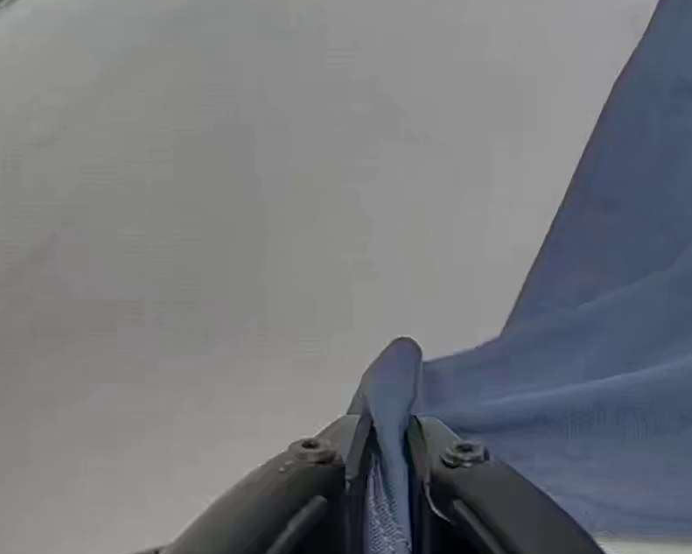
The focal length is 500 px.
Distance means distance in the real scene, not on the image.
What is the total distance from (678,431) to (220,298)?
151 mm

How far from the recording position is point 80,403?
14.4cm

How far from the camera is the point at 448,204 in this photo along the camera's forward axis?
0.174 meters

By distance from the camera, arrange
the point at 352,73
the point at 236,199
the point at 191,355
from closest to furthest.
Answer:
the point at 191,355 < the point at 236,199 < the point at 352,73

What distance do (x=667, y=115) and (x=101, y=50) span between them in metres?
0.310

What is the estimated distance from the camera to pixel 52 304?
0.536ft

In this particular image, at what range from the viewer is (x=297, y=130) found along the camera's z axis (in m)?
0.199

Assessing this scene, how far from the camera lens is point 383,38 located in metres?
0.235

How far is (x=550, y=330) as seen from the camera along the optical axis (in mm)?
142

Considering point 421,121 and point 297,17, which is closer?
point 421,121

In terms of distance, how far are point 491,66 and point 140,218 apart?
0.562 ft

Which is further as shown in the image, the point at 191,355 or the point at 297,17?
the point at 297,17

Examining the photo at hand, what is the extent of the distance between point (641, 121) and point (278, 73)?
6.77 inches

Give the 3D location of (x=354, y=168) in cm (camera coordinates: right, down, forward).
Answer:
(0.3, -4.1, 18.5)

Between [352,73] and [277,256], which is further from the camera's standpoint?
[352,73]

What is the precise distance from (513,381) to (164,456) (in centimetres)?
10.3

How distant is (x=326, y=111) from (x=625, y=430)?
0.547ft

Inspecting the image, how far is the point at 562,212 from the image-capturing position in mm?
168

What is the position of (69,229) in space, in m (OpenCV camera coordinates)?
(-0.111, -0.016, 0.180)

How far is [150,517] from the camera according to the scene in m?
0.127

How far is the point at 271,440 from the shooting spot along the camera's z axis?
13.7 cm

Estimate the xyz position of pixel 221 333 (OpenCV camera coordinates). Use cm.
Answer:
(-3.9, 1.8, 15.4)

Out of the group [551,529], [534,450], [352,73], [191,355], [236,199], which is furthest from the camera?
[352,73]
